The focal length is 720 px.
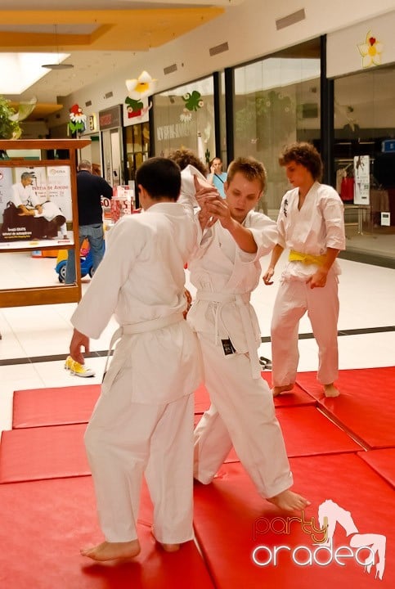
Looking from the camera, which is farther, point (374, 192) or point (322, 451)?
point (374, 192)

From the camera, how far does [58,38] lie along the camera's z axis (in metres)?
16.0

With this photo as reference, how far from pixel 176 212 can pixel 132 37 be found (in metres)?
14.1

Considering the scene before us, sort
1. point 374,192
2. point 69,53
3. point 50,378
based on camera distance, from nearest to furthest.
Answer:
point 50,378 < point 374,192 < point 69,53

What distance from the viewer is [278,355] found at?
14.3 feet

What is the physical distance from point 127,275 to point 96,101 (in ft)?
77.9

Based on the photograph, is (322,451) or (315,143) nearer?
(322,451)

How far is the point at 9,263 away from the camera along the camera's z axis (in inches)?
477

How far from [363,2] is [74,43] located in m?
8.02

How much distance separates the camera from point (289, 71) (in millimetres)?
12875

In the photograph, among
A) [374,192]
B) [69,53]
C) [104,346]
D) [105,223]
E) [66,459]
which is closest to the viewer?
[66,459]

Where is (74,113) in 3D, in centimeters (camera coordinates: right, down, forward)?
(-315, -465, 1859)

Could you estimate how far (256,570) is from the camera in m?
2.49

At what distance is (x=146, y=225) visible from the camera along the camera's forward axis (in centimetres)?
244

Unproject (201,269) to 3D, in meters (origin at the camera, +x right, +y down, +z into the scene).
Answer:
(0.02, -0.11, 3.06)

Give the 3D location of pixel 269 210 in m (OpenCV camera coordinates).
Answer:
(1.43, -1.66, 14.36)

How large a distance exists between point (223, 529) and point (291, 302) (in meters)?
1.81

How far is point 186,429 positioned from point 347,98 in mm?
9618

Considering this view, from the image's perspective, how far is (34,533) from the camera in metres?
2.77

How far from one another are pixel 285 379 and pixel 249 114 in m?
11.2

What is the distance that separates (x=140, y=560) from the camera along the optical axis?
2582 mm

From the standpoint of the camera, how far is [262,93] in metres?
14.0

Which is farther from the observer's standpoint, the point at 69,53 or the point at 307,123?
the point at 69,53
